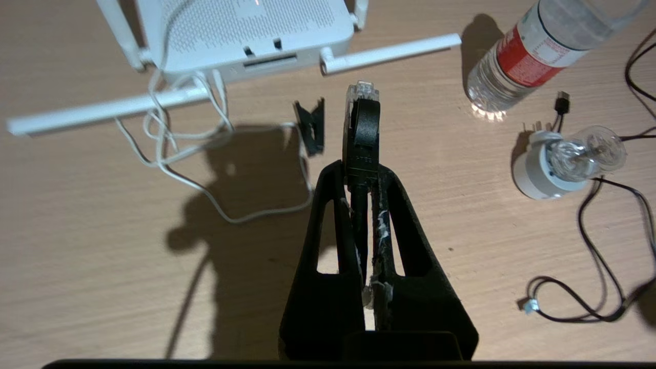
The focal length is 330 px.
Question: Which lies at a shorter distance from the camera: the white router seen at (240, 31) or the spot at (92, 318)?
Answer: It looks like the spot at (92, 318) is nearer.

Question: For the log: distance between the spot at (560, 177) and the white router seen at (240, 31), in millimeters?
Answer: Around 370 millimeters.

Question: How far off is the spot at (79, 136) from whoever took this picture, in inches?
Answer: 13.2 inches, roughly.

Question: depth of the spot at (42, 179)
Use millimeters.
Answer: The depth is 320 millimeters.

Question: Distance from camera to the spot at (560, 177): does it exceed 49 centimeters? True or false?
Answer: False

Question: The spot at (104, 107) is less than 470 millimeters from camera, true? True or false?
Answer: True

